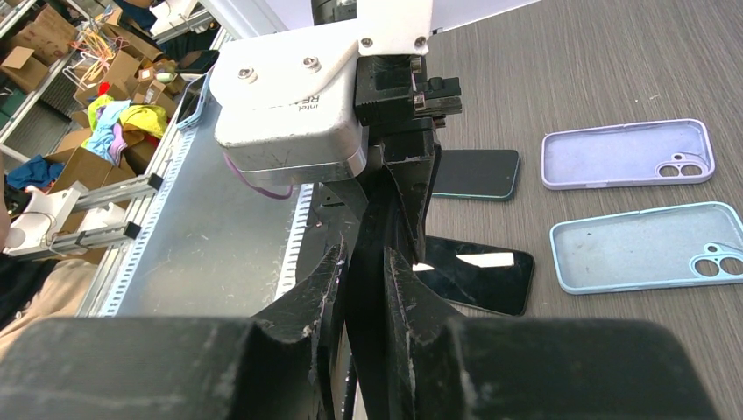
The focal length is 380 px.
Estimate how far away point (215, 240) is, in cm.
62.5
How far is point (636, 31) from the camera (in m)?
0.481
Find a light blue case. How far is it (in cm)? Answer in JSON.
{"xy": [669, 247], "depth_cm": 34.3}
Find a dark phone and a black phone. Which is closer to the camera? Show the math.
Dark phone: at (476, 275), depth ≈ 40.5 cm
Black phone: at (478, 172), depth ≈ 46.7 cm
Depths: 40.5 < 46.7
Closer to the camera: dark phone
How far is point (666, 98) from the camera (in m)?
0.419
